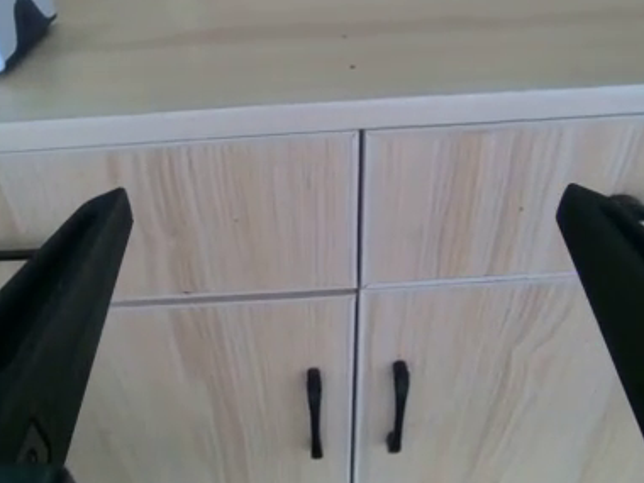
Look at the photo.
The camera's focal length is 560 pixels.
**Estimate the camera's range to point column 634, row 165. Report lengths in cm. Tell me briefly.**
It's 38.8 centimeters away.

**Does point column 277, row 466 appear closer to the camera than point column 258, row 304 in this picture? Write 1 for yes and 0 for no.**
0

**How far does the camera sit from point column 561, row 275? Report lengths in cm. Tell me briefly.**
It's roughly 46.1 centimeters from the lens.

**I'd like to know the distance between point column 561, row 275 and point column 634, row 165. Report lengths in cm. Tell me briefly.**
Roughly 11.1 centimeters.

